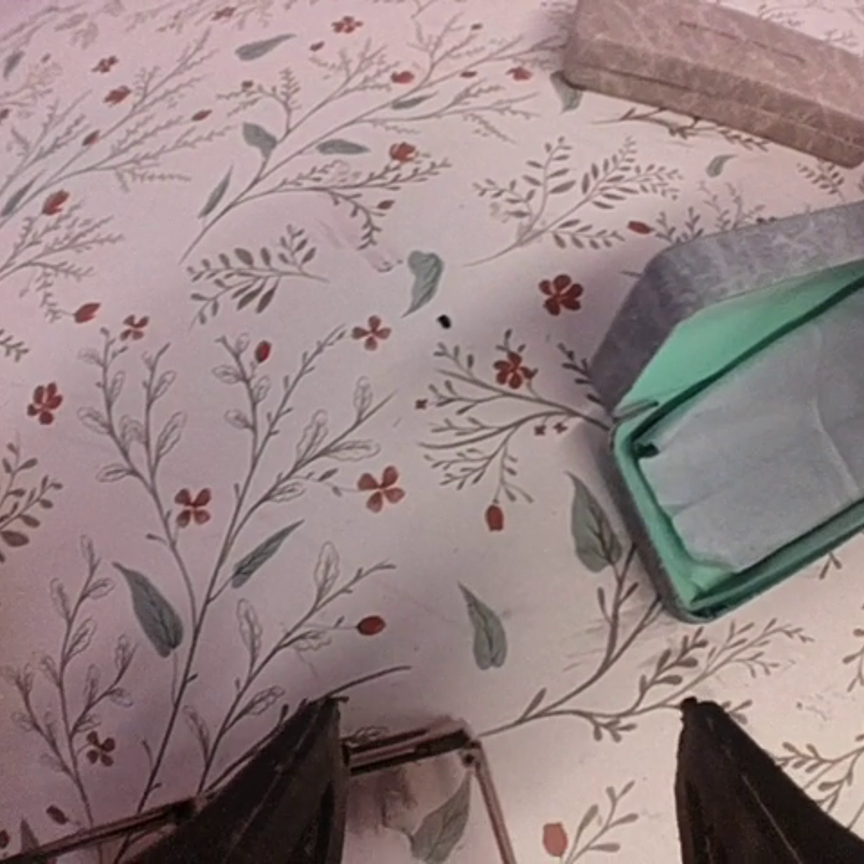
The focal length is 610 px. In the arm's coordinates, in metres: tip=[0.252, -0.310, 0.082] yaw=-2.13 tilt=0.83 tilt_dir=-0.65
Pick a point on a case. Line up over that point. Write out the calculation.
Case: pixel (708, 62)
Spot straight below the gripper: (485, 702)
Offset right in the picture ≈ 0.093 m
Offset up in the picture ≈ 0.248 m
Picture right, in the arm's axes = (cos(yaw), sin(yaw)) = (cos(-2.13), sin(-2.13)) = (-0.531, -0.848)
Picture up, in the arm's axes = (-sin(yaw), cos(yaw)) = (0.848, -0.531)
Move = offset right * picture right + offset up * picture up = 0.093 * (-0.531, -0.848) + 0.248 * (0.848, -0.531) = (0.161, -0.211) m
Goal = tip + move = (0.252, -0.310) + (0.161, -0.211) = (0.413, -0.521) m
Length of the move = sqrt(0.161^2 + (-0.211)^2) = 0.265 m
Lined up before the move (within 0.02 m)? 0.265 >= 0.02, so no
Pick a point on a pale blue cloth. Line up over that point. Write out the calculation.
Pale blue cloth: pixel (780, 445)
Spot straight below the gripper: (485, 702)
Offset right in the picture ≈ 0.100 m
Offset up in the picture ≈ 0.080 m
Picture right, in the arm's axes = (cos(yaw), sin(yaw)) = (cos(-2.13), sin(-2.13)) = (-0.531, -0.848)
Picture up, in the arm's axes = (-sin(yaw), cos(yaw)) = (0.848, -0.531)
Move = offset right * picture right + offset up * picture up = 0.100 * (-0.531, -0.848) + 0.080 * (0.848, -0.531) = (0.015, -0.127) m
Goal = tip + move = (0.252, -0.310) + (0.015, -0.127) = (0.267, -0.437) m
Length of the move = sqrt(0.015^2 + (-0.127)^2) = 0.128 m
Lined up before the move (within 0.02 m)? 0.128 >= 0.02, so no
